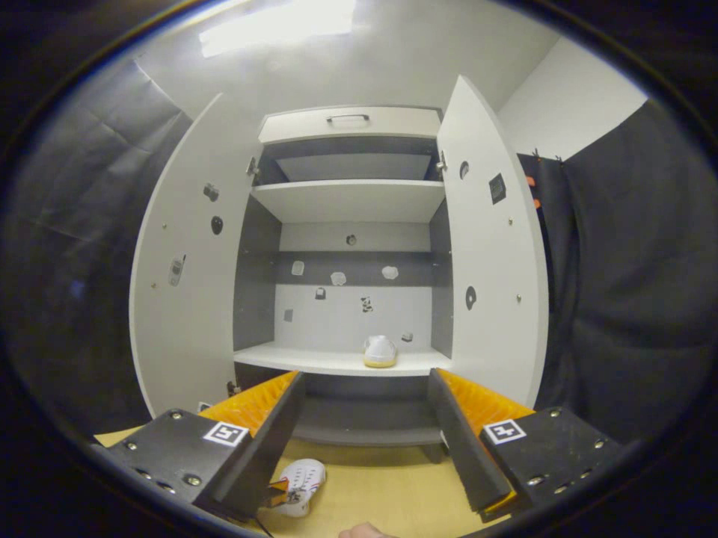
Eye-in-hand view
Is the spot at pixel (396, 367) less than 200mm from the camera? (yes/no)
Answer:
no
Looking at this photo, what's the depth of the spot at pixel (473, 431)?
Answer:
around 69mm
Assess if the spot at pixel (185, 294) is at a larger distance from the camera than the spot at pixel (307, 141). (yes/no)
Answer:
no
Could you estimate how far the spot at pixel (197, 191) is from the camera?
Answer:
around 331mm
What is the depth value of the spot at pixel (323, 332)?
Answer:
around 754mm
